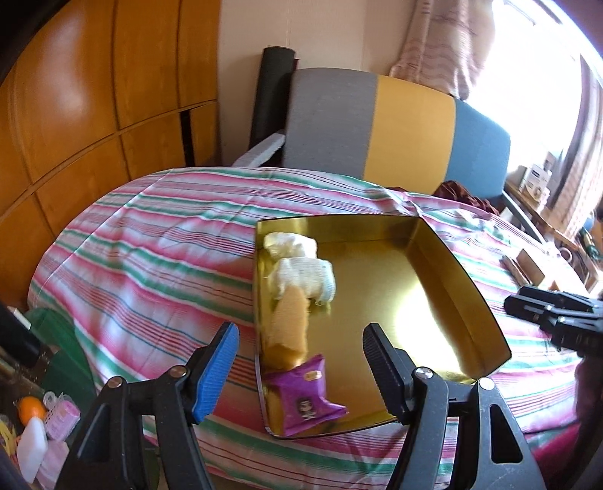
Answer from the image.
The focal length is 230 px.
need distance point (300, 145) to the tricolour chair @ (396, 127)
I need it in cm. Answer: Looks like 43.3 centimeters.
What's the depth to the gold tray @ (457, 271)? I need it in cm. Answer: Approximately 27.4 centimeters.
Of point (303, 372) and the tricolour chair @ (396, 127), which sits deeper in the scene? Answer: The tricolour chair @ (396, 127) is further away.
Give the depth of point (119, 327) relative to the camera. I need it in cm. Answer: It's about 22.5 centimeters away.
Answer this for the image: point (338, 203) closer to the camera than point (130, 308)? Yes or no? Answer: No
Find which of point (192, 242) and point (455, 148) lies farther from the camera. Answer: Point (455, 148) is the more distant one.
I'd like the distance from the camera to point (300, 145). I need it in cm. Answer: About 94.3 centimeters.
